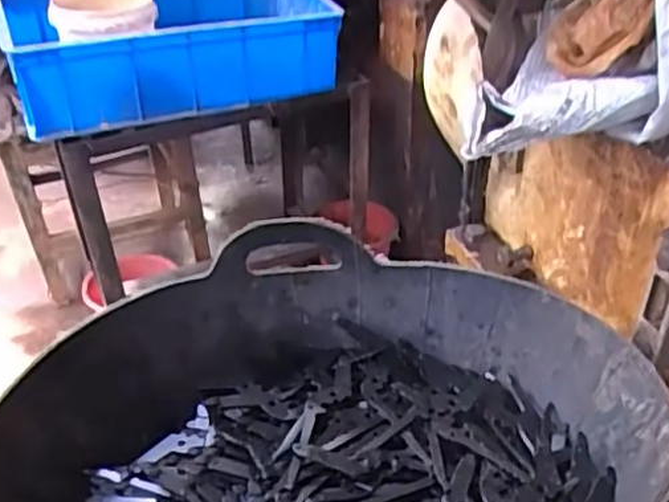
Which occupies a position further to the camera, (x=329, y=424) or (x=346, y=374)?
(x=346, y=374)

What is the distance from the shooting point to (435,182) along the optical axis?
1820 mm

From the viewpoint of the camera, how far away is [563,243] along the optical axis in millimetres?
675

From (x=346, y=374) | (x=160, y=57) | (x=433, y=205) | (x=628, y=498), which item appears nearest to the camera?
(x=628, y=498)

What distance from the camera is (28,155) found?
178.3 centimetres

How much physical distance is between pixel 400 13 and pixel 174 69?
21.30 inches

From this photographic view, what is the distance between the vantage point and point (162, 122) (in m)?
1.292

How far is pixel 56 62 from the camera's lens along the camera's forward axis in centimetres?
115.7

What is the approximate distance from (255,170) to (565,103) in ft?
6.761

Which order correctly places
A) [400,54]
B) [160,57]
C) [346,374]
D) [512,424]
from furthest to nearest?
[400,54]
[160,57]
[346,374]
[512,424]

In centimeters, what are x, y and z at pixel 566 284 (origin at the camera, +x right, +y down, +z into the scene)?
(21.4, 3.1, 68.9)

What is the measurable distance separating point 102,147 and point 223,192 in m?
1.241

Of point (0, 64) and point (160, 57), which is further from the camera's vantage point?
point (0, 64)

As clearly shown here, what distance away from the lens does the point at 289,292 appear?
25.34 inches

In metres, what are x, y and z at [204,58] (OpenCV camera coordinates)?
(-0.201, -0.297, 1.199)

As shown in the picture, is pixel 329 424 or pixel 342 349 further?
pixel 342 349

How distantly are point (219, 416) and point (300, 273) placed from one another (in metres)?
0.136

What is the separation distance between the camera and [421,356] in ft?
2.100

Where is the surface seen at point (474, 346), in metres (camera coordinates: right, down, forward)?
(0.115, 0.078, 0.612)

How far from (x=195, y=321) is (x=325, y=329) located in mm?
111

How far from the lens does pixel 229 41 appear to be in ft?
3.851

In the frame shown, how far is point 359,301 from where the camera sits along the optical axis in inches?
25.34

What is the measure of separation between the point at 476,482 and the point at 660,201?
239mm
